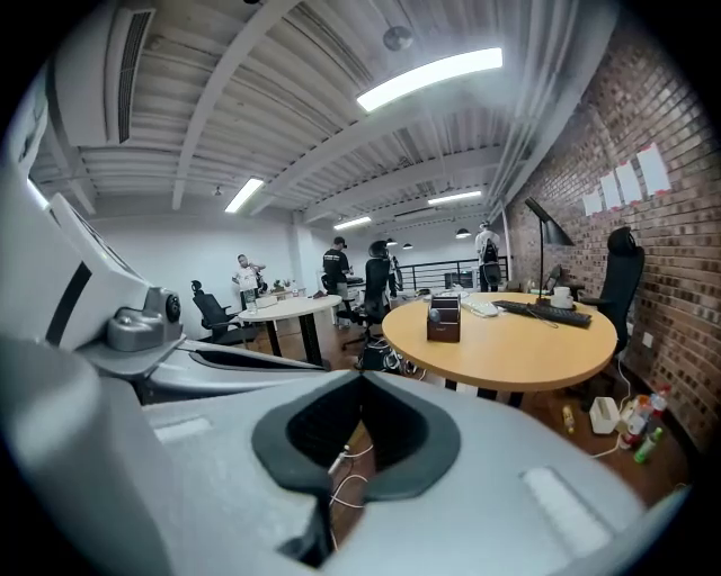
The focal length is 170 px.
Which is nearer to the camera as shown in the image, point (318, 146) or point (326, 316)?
point (318, 146)

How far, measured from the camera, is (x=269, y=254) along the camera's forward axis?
4089 millimetres

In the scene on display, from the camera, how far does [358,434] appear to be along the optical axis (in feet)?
3.07

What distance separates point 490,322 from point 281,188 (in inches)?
139.92

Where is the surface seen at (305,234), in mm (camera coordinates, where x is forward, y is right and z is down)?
(4754, -1648, -1561)

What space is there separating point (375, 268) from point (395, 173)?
269.2 cm

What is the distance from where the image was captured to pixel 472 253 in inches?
184.06

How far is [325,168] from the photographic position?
9.308 ft

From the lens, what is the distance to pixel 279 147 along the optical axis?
6.640 ft

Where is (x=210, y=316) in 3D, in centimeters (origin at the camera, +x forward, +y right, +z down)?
(150.1, -167.9, 32.5)

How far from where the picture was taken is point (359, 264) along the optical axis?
17.861 ft

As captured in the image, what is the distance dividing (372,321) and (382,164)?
10.019 ft

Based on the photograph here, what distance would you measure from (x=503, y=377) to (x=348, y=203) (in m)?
4.24

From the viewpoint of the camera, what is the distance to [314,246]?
4969mm

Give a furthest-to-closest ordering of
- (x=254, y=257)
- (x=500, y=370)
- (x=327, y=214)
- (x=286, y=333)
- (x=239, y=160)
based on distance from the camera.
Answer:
(x=327, y=214) > (x=254, y=257) > (x=286, y=333) > (x=239, y=160) > (x=500, y=370)

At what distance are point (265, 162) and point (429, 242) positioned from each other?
4.86m

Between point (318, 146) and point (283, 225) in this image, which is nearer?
point (318, 146)

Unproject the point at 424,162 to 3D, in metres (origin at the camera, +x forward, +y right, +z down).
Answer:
(2.836, 1.244, -2.499)

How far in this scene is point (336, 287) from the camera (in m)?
2.77

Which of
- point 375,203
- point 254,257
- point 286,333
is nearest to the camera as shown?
point 286,333

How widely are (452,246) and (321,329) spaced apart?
14.803ft

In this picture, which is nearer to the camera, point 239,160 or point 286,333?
point 239,160

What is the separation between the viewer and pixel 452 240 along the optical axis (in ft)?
15.99
